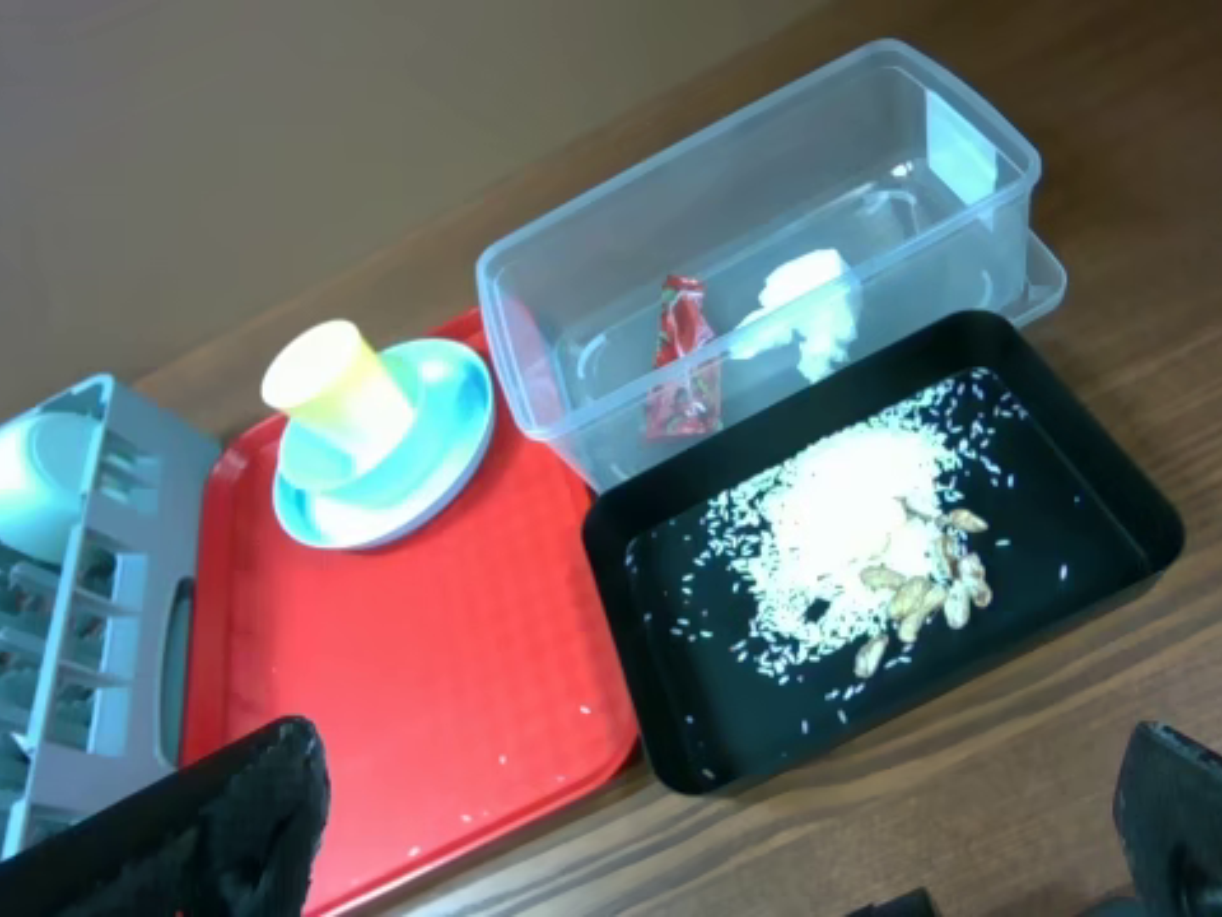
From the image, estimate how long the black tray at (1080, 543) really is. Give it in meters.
That's around 0.270 m.
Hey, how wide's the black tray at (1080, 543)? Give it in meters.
Just about 0.180 m.
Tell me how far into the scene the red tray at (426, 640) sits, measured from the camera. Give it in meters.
Somewhere near 0.510 m.
